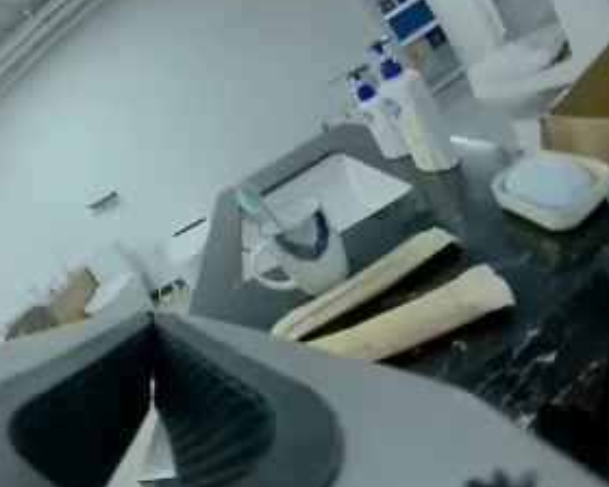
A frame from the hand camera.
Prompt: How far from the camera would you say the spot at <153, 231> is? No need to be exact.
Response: The camera is 2.7 metres from the spot at <153, 231>.

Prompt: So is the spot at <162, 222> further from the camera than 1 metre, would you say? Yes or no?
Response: Yes

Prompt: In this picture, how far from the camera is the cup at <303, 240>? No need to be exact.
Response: 0.4 metres.

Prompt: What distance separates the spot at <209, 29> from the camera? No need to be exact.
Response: Depth: 2.2 metres.

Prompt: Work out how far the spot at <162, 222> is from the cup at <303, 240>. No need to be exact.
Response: Approximately 2.6 metres.

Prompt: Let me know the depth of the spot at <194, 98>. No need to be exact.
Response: Maybe 2.4 metres.

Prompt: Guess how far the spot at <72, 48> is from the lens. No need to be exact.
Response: The depth is 1.9 metres.

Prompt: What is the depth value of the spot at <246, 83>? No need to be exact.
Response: About 2.4 metres from the camera.

